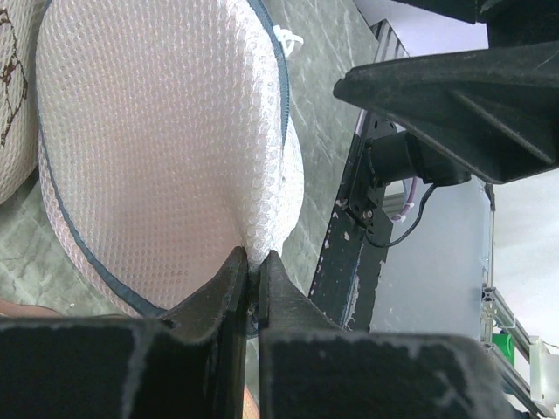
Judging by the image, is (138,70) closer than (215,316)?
No

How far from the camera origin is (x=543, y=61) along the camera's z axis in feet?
0.342

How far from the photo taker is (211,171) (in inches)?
5.24

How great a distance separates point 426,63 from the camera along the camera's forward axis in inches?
4.50

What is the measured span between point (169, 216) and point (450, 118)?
11.3 cm

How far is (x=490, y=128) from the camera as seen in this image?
0.143 metres

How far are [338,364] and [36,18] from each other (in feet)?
0.658

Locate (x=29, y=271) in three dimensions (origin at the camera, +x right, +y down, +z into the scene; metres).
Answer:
(-0.150, 0.037, 0.221)

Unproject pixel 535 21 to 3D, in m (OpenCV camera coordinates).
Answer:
(0.103, -0.076, 0.152)

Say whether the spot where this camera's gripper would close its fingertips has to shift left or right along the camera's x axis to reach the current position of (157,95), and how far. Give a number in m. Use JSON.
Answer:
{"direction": "left", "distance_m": 0.038}

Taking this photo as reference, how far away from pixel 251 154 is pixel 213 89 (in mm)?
28

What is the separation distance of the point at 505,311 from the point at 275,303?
34.79 inches

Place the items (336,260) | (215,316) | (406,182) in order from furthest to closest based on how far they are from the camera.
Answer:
(406,182), (336,260), (215,316)

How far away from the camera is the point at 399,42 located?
0.678 metres

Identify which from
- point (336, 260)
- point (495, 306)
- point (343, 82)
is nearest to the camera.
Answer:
point (343, 82)

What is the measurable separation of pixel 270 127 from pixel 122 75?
0.075m

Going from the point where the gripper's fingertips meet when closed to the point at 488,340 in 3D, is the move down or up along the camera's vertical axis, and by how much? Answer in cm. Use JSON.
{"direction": "down", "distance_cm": 24.5}

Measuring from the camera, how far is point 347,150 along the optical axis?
0.496 meters

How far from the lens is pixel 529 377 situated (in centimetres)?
81.7

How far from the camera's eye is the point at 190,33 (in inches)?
5.00

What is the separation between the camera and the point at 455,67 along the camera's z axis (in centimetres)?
11.2

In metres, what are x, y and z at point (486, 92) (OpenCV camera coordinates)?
(0.066, -0.037, 0.121)

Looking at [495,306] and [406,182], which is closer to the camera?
[406,182]

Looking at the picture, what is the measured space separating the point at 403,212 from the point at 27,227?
1.563 ft

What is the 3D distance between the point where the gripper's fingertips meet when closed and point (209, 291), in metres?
0.053

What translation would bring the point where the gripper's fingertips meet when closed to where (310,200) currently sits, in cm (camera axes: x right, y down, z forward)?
(4.3, -2.9, 27.6)

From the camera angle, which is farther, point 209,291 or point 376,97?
point 376,97
